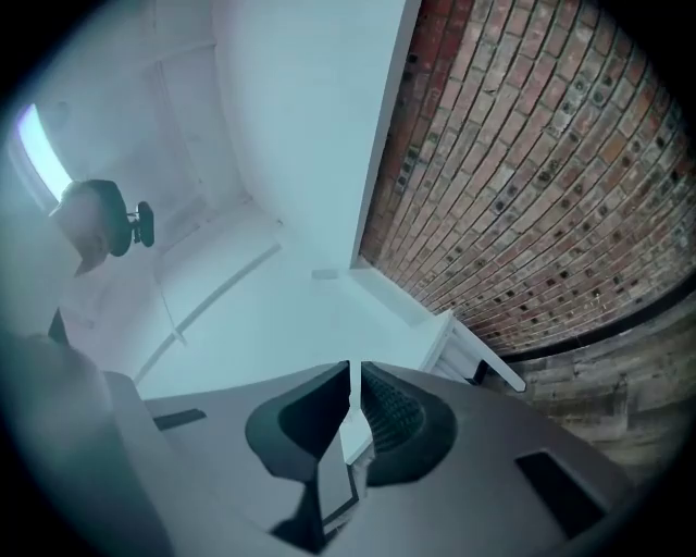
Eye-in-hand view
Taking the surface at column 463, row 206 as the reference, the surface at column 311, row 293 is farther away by 0.730 meters.
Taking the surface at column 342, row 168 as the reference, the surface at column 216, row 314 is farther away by 0.410 meters.
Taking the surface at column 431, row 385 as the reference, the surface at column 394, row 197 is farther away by 0.686 meters.
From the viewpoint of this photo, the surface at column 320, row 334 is 1.142 meters away.
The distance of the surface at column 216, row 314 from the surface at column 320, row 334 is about 0.859 meters.
